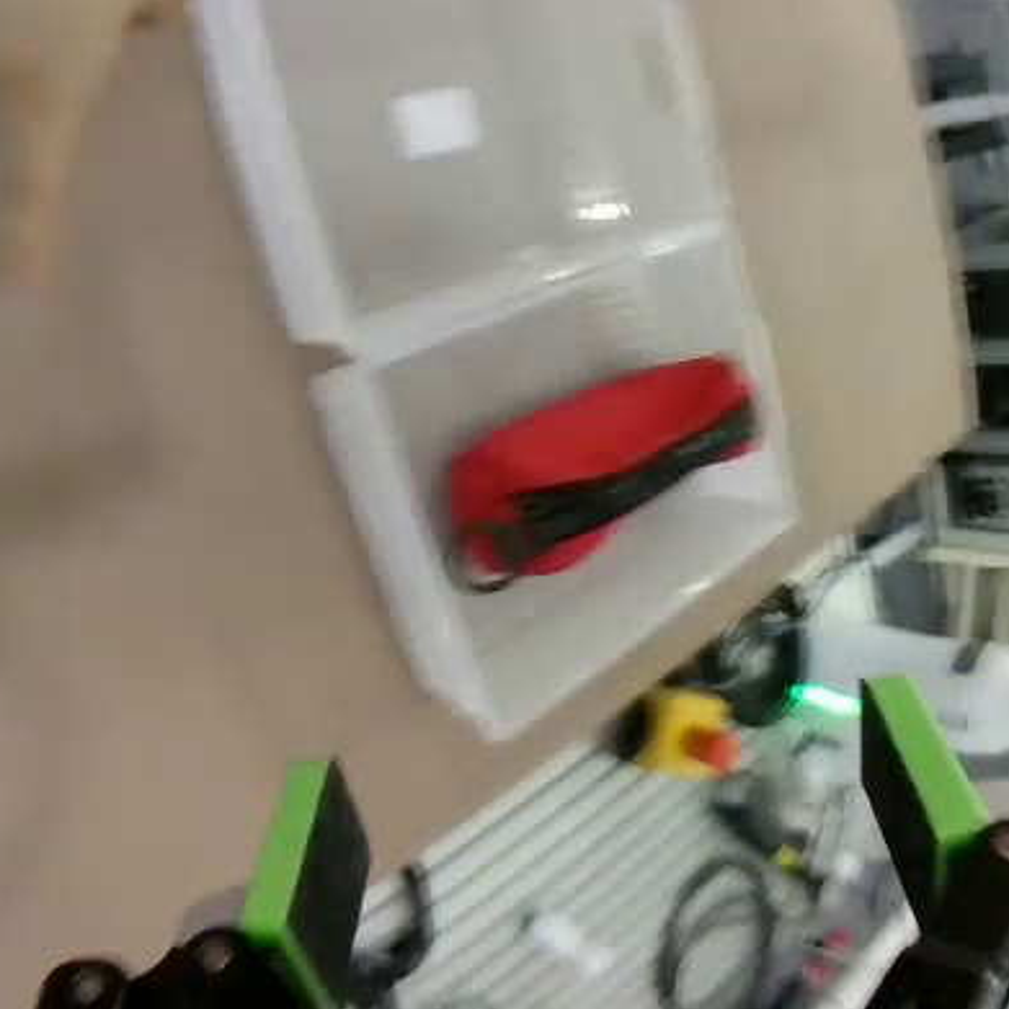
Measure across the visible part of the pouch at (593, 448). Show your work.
Physical size ~ 7.8 cm
Opposite edges: (570, 394), (623, 517)
Apparent size = sqrt((623 - 570)**2 + (517 - 394)**2) = 134 px
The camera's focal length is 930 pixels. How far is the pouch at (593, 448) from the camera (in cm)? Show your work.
Depth = focal length * physical size / apparent size = 930 * 7.8 / 134 = 54.1 cm
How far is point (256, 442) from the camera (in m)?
0.46
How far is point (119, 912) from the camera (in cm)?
40.1
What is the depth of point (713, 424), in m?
0.59
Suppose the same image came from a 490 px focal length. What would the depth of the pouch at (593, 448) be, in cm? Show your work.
Depth = focal length * physical size / apparent size = 490 * 7.8 / 134 = 28.5 cm
